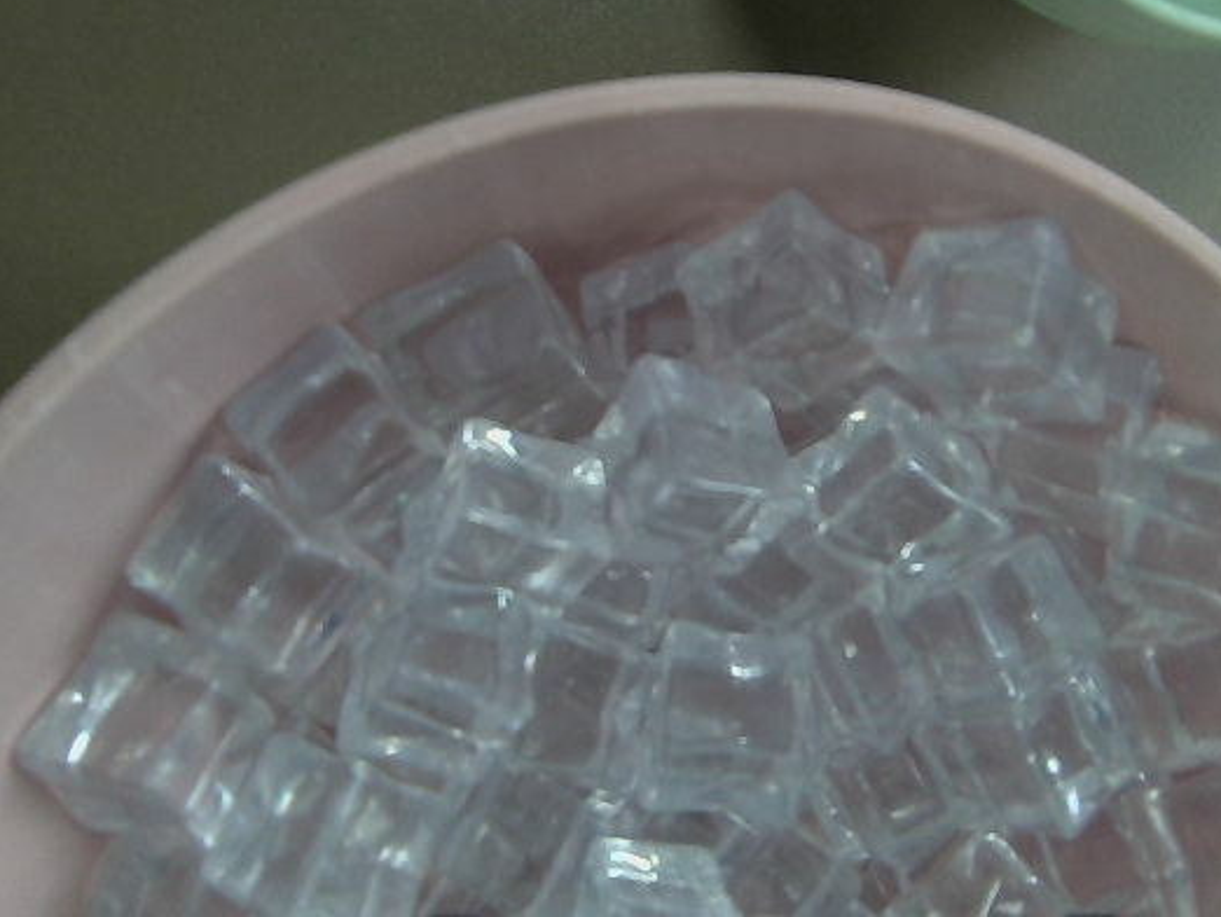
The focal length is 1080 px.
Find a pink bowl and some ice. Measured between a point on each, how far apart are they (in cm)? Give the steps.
Pink bowl: pixel (606, 169), depth: about 13.0 cm
Ice: pixel (153, 728), depth: about 14.4 cm
Gap in the image plane: about 9.5 cm
Depth gap = 14.4 - 13.0 = 1.4 cm
Straight-line distance = sqrt(gap in the image plane^2 + depth gap^2) = sqrt(9.5^2 + 1.4^2) = 9.6 cm
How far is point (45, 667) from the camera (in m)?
0.14
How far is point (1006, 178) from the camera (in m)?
0.13
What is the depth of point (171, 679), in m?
0.14
